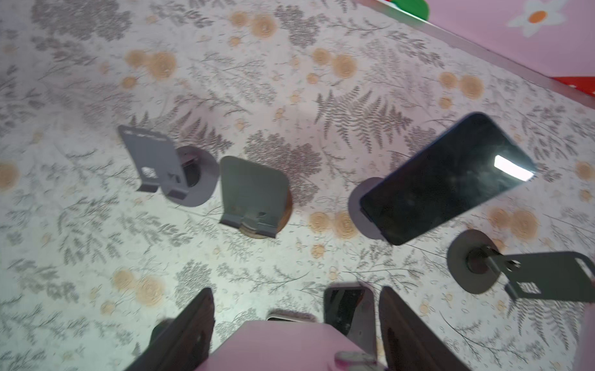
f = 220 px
A string stretched from the empty stand near (474, 263) to the spot at (252, 156) would measure 361 mm.
The spot at (416, 361) and the spot at (174, 297) differ in depth, and the closer of them is the spot at (416, 361).
Looking through the camera, the spot at (66, 35) is about 333 mm away.
Of the spot at (84, 107) and the spot at (152, 175), the camera is closer to the spot at (152, 175).
The distance from the spot at (152, 175) to the spot at (84, 107) is 190 mm.
Along the camera's viewing axis, the empty stand near (474, 263) is 324 mm out.
